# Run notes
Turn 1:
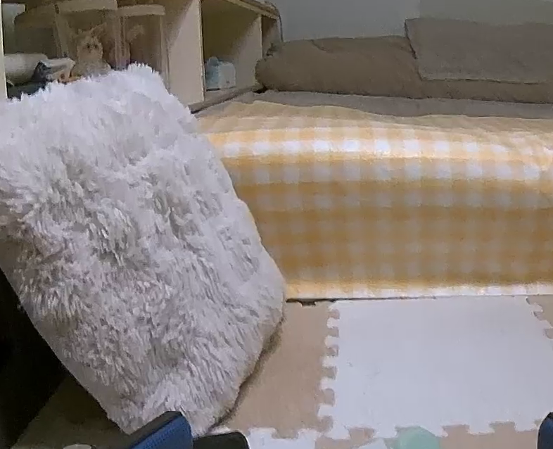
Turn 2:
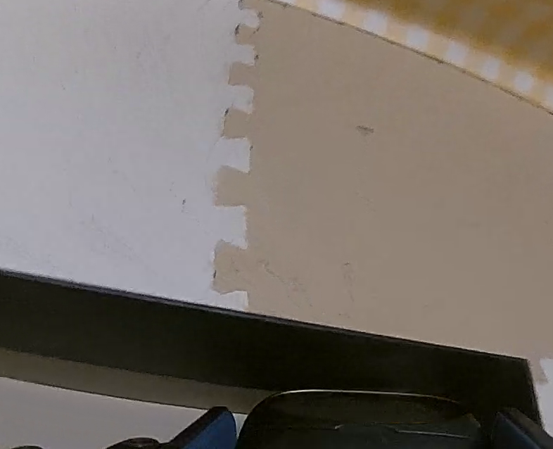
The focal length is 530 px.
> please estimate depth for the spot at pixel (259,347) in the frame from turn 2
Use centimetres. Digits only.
14.5
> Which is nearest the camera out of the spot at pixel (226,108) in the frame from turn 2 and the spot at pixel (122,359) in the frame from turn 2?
spot at pixel (122,359) in the frame from turn 2
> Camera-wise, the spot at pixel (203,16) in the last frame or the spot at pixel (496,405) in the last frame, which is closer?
spot at pixel (496,405) in the last frame
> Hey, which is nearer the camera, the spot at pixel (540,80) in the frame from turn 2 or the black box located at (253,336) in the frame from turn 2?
black box located at (253,336) in the frame from turn 2
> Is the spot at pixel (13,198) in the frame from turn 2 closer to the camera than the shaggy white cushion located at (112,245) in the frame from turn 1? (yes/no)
Yes
